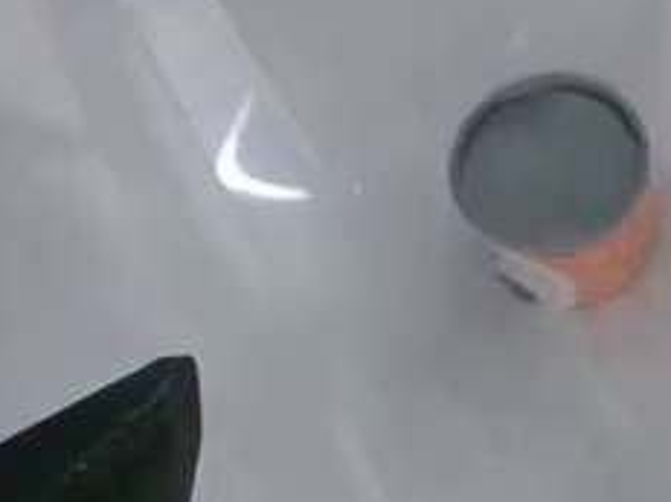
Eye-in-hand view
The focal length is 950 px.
Planning a pinch grasp on the small can at (556, 192): how wide is it, in cm? Answer in a sentence.
The real-world width of the small can at (556, 192) is close to 5.9 centimetres.

